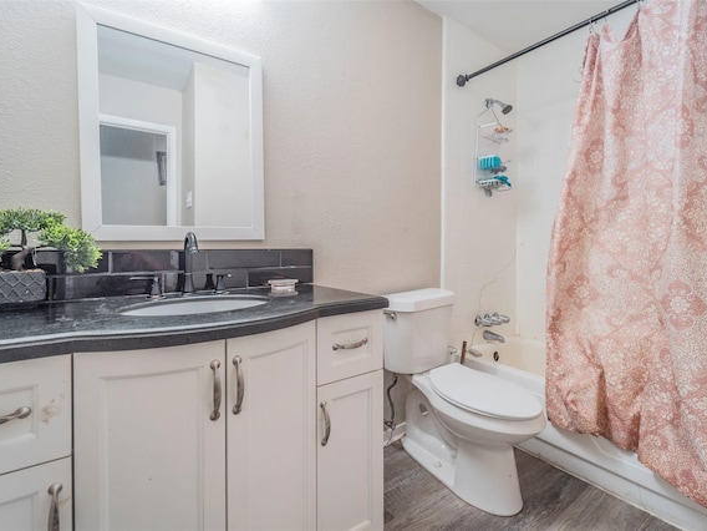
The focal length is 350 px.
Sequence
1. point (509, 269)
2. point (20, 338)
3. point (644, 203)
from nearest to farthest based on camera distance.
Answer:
point (20, 338) < point (644, 203) < point (509, 269)

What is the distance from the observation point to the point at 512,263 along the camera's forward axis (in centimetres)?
253

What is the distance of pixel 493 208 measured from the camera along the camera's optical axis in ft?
7.81

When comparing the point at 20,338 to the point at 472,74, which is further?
the point at 472,74

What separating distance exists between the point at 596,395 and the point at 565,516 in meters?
0.50

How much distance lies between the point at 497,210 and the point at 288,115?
61.4 inches

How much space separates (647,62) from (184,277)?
2020 mm

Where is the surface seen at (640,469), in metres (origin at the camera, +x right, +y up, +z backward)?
(1.17, -0.83, -1.44)

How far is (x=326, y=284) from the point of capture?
167 cm

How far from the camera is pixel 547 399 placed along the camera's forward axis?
5.54ft

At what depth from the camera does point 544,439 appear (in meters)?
1.77

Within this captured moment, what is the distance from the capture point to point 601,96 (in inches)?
64.1

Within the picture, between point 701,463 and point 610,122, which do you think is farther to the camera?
point 610,122

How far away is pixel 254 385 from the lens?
88 centimetres

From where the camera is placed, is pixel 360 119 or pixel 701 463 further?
pixel 360 119

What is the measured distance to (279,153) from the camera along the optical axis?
60.4 inches

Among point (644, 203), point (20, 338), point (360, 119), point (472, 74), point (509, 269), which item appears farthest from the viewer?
point (509, 269)

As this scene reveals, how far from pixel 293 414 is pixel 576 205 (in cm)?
156

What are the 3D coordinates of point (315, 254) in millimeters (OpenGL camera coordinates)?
(-180, 50, -1640)

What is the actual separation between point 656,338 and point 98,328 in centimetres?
185

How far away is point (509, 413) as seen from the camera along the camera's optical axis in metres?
1.33

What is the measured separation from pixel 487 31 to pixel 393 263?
164cm

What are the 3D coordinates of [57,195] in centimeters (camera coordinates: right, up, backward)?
(-96, 23, -112)
